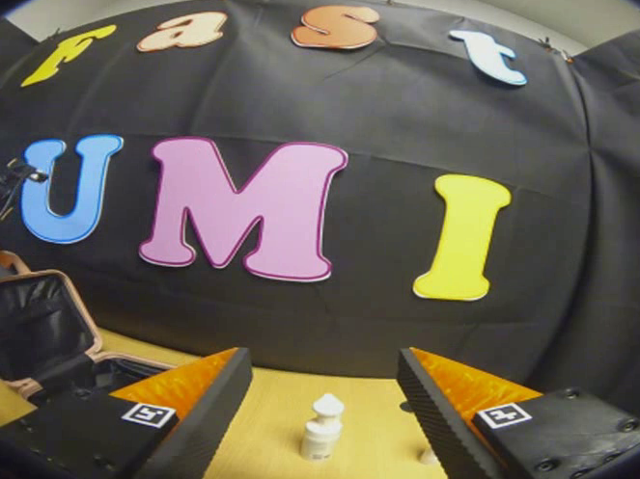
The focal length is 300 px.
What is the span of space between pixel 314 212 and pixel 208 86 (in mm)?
360

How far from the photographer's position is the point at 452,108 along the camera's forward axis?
47.2cm

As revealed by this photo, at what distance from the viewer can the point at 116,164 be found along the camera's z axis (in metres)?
0.47

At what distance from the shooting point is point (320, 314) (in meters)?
0.53

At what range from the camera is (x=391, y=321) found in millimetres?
529

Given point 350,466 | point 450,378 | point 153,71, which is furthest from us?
point 153,71

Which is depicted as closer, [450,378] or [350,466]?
[450,378]

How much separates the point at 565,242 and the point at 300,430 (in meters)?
0.74

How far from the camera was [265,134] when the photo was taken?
18.61 inches

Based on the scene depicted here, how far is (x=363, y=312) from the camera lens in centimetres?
52.6

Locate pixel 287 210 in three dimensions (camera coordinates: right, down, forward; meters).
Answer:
(-0.055, -0.055, 0.489)

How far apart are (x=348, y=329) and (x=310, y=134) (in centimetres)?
41.0

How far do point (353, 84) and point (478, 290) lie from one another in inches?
20.34

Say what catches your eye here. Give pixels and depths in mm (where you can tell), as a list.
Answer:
- white bottle (321,428): 292 mm
- raised lid (25,324)

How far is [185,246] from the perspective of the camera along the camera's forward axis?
0.50m

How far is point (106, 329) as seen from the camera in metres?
0.57

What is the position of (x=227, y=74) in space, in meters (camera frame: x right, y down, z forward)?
(-0.182, -0.371, 0.457)

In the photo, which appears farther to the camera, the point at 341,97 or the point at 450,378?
the point at 341,97
